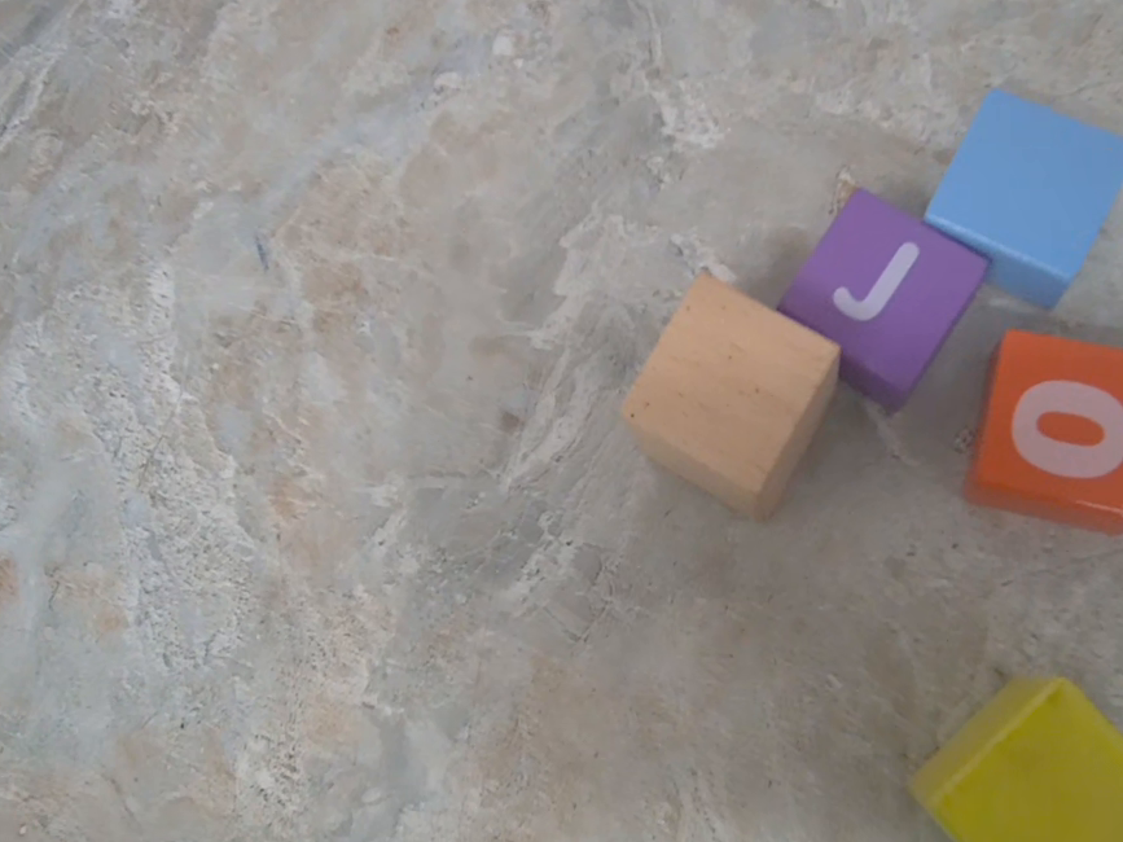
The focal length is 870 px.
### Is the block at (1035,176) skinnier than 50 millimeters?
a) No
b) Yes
b

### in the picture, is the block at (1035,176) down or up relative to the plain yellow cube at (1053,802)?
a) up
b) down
a

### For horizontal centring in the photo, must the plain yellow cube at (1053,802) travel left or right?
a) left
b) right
a

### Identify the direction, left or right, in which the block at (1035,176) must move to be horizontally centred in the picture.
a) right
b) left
b

